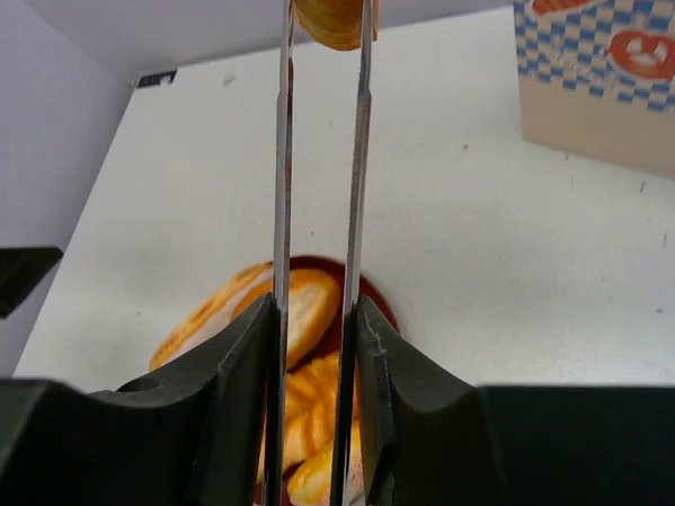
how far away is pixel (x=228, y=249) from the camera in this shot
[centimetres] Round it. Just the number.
64
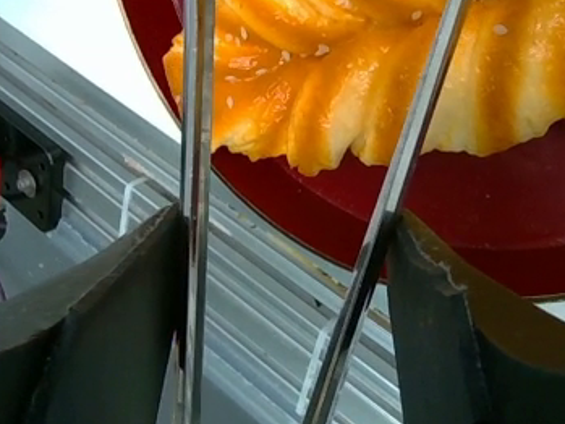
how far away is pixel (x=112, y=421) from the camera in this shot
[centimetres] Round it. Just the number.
9
